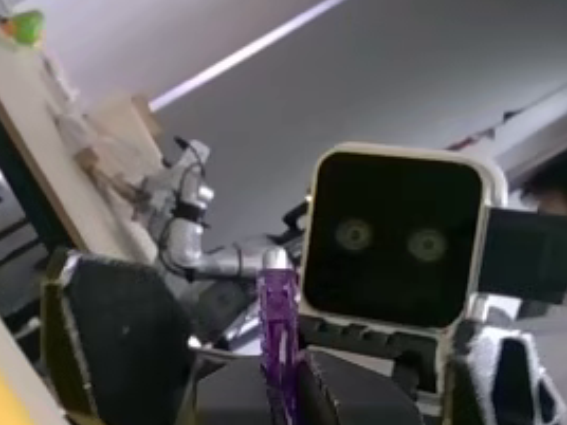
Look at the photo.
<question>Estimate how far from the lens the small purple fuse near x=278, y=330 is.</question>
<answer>9.6 centimeters or so.</answer>
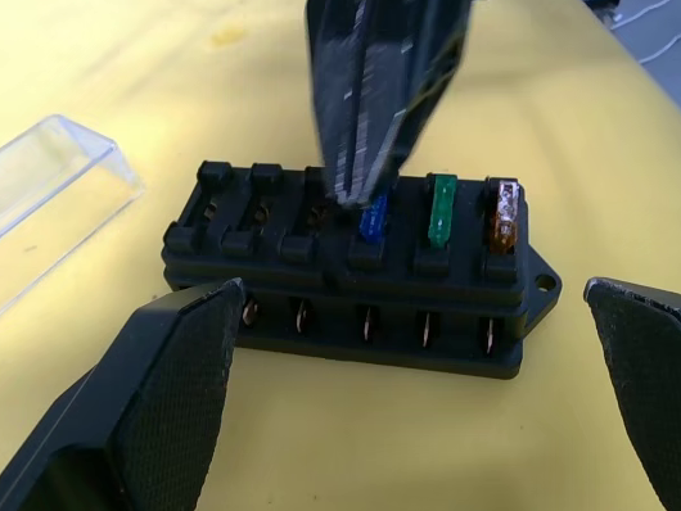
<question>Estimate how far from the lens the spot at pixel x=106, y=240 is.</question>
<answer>17.7 centimeters or so.</answer>
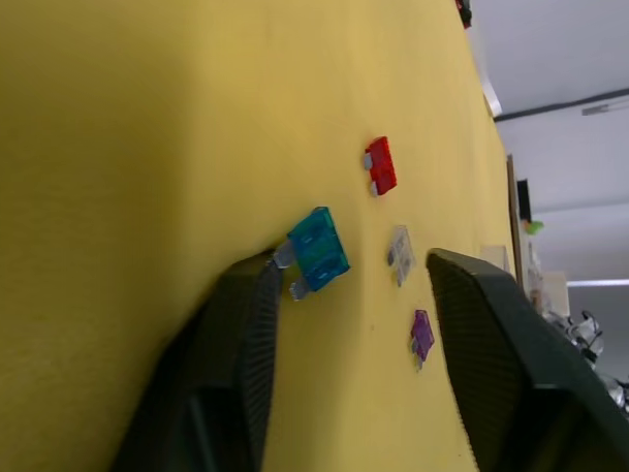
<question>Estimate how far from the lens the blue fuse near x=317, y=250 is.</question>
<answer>9.9 centimeters or so.</answer>
